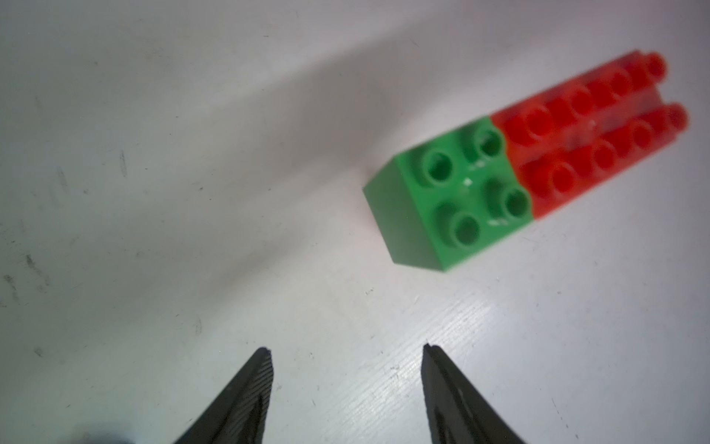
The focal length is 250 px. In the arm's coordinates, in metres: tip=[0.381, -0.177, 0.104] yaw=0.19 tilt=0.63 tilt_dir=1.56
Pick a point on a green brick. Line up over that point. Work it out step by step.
Green brick: at (447, 198)
Going straight down, the gripper lands at: (333, 309)
Gap right in the picture ~ 0.021 m
Gap up in the picture ~ 0.051 m
Picture right, in the arm's axes = (cos(yaw), sin(yaw)) = (cos(0.19), sin(0.19)) = (0.982, 0.189)
Picture up, in the arm's axes = (-sin(yaw), cos(yaw)) = (-0.189, 0.982)
Move = gap right * picture right + gap up * picture up = 0.021 * (0.982, 0.189) + 0.051 * (-0.189, 0.982) = (0.011, 0.054) m
New position = tip + move = (0.381, -0.177) + (0.011, 0.054) = (0.392, -0.123) m
Length of the move = sqrt(0.011**2 + 0.054**2) = 0.055 m
Already lined up (within 0.02 m)? 0.055 >= 0.02, so no
